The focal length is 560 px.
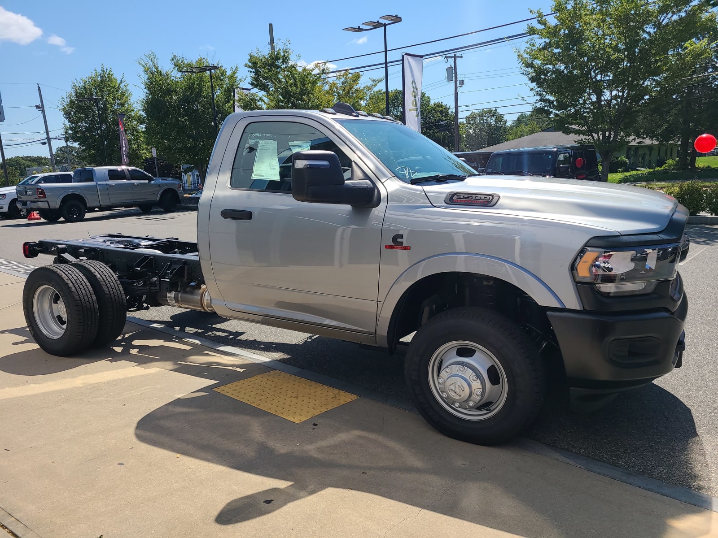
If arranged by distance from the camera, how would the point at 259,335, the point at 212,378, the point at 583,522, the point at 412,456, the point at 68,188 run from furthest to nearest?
the point at 68,188 → the point at 259,335 → the point at 212,378 → the point at 412,456 → the point at 583,522

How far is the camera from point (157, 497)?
2.87 meters

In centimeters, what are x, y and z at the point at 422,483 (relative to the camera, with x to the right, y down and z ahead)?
(33, 113, 294)

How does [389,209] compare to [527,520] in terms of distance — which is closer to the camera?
[527,520]

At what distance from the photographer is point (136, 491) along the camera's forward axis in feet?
9.61

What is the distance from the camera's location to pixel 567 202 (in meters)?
3.14

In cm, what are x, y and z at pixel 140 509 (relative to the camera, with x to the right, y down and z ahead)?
(-108, 119, 277)

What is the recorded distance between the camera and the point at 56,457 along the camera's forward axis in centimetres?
330

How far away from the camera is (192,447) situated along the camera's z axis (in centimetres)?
338

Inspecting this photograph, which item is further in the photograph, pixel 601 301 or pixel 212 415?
pixel 212 415

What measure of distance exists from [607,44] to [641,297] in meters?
15.0

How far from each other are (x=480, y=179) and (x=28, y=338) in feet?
16.0

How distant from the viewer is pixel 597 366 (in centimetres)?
294

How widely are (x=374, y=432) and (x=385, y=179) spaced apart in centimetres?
162

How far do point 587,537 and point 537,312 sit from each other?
4.43 ft

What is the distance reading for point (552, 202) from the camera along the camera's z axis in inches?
125

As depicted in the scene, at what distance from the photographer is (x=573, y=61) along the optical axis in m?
16.0

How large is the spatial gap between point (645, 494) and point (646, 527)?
0.31 meters

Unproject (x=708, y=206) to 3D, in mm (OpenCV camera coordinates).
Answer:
(8391, -1512, 13469)

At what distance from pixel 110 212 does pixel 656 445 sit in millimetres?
28129

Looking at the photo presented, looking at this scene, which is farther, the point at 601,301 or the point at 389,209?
the point at 389,209

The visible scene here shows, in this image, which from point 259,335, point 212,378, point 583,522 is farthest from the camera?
point 259,335

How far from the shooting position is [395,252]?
3.49m
